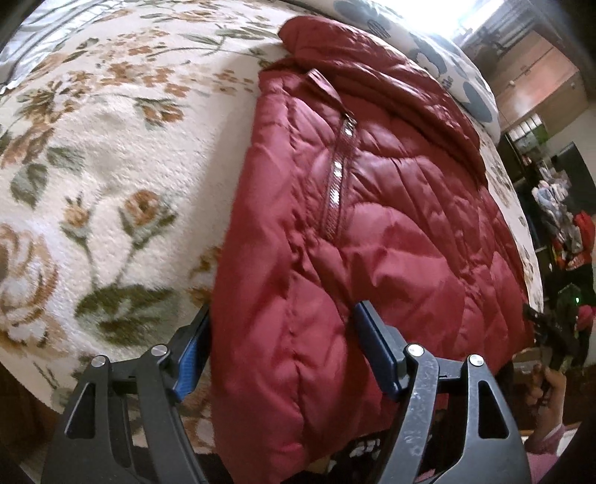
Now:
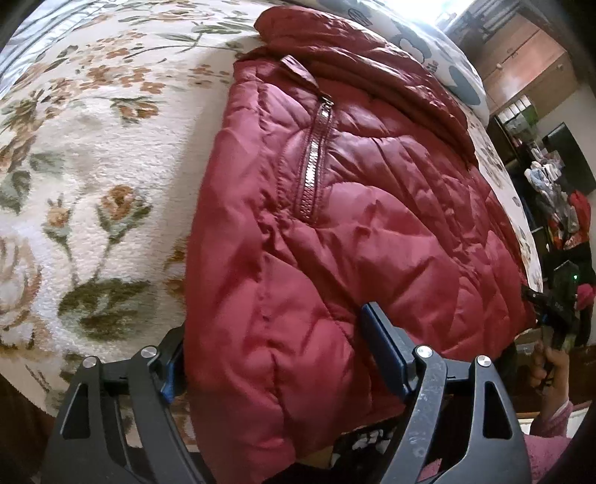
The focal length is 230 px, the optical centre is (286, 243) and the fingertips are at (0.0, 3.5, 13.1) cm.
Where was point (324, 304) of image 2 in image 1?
[343, 322]
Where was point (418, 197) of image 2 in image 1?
[432, 219]
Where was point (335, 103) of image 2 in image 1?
[358, 121]
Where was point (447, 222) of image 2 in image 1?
[456, 244]
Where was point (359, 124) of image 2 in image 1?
[380, 144]
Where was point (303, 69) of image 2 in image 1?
[328, 84]
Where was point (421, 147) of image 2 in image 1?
[436, 168]
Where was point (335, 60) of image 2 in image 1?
[358, 77]
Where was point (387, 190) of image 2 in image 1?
[404, 212]
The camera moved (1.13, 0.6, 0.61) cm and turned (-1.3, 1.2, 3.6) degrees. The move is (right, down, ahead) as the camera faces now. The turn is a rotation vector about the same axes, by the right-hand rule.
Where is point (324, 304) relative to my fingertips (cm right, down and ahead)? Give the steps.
In image 1: (343, 322)
Lens distortion: too large to triangulate
Depth ≈ 10.4 cm
Right of the camera = (x - centre x) × depth / focal length = (324 - 286) × 10.4 / 230 = 1.7 cm
Down from the camera = (y - centre y) × depth / focal length = (304 - 243) × 10.4 / 230 = 2.8 cm
Offset = (right, down, depth) - fingertips = (1.7, 2.8, 10.4) - (0.0, 3.5, 13.1) = (1.7, -0.7, -2.7) cm
Would the fingertips close on that exact spot? maybe
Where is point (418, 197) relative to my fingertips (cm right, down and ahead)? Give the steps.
In image 1: (432, 219)
Lens distortion: too large to triangulate
Depth ≈ 16.8 cm
Right of the camera ≈ 11.1 cm
Down from the camera ≈ -3.9 cm
Offset = (right, down, depth) - fingertips = (11.1, -3.9, 16.8) - (0.0, 3.5, 13.1) = (11.1, -7.4, 3.7) cm
Would the fingertips close on that exact spot? no
